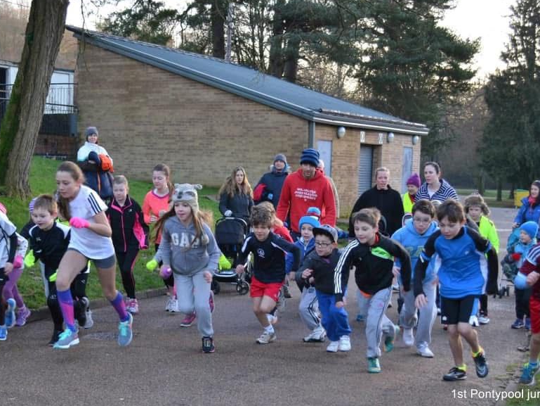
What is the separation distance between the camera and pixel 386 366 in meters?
6.75

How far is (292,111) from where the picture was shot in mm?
22005

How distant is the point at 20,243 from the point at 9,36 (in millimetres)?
33299

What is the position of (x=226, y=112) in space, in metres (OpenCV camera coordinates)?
(-1.46, -3.05, 23.15)

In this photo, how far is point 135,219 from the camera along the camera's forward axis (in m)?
8.98

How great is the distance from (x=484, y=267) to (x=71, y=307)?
13.6 ft

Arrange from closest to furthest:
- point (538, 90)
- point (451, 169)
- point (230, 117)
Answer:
point (230, 117) < point (538, 90) < point (451, 169)

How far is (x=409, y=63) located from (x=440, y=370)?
115 ft

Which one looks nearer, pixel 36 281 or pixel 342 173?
pixel 36 281

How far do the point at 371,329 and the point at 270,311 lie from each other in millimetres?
1431

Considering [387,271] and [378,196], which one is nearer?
[387,271]

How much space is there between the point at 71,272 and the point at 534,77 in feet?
165

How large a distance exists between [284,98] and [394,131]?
609cm

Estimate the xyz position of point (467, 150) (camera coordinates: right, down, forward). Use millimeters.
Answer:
(20571, -5490, 71284)

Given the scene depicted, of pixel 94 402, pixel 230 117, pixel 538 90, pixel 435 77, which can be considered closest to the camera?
pixel 94 402

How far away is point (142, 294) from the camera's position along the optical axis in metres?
10.6

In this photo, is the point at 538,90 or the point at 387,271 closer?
the point at 387,271

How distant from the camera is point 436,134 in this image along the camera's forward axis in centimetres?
4435

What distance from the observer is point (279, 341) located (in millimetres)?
7766

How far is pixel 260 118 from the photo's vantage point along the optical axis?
22.6 meters

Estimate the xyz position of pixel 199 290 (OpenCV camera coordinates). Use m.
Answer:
(-0.73, 0.91, 7.14)

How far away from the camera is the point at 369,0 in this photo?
1672cm

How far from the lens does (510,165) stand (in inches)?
2013
